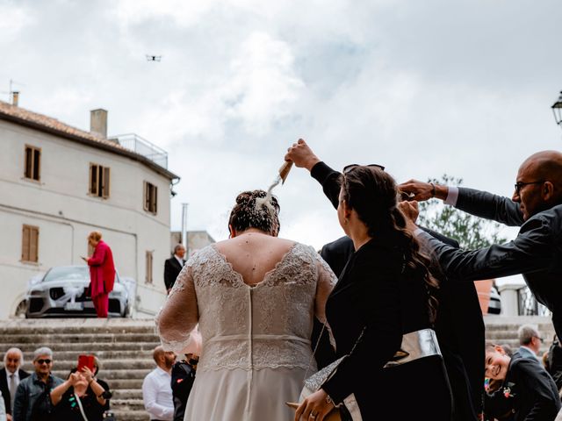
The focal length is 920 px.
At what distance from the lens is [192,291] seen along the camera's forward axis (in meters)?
4.33

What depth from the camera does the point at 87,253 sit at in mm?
41125

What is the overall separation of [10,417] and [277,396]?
703cm

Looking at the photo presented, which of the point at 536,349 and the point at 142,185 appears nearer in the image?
the point at 536,349

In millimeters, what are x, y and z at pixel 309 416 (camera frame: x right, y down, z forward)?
(103, 746, 3320)

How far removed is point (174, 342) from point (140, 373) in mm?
10864

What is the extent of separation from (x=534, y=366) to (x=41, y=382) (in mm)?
5671

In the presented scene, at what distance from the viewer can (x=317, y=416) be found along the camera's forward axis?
3.31 metres

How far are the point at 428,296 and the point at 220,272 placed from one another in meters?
1.17

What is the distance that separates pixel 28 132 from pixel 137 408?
27.6 m

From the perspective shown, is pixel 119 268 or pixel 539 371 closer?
pixel 539 371

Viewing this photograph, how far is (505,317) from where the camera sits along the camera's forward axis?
55.8 ft

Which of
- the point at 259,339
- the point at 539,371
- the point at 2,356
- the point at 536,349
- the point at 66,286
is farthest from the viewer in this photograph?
the point at 66,286

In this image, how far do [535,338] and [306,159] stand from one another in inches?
191

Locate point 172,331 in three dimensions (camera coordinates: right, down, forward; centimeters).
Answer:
(-51, 57, 433)

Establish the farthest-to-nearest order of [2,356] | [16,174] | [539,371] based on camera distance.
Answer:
1. [16,174]
2. [2,356]
3. [539,371]

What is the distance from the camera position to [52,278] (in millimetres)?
21828

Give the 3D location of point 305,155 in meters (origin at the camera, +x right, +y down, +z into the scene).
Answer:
(0.11, -0.25, 4.23)

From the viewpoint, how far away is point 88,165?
41.7 meters

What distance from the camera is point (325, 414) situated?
3291mm

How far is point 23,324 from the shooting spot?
1781 cm

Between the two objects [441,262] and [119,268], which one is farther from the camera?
[119,268]

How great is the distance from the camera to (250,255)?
424cm
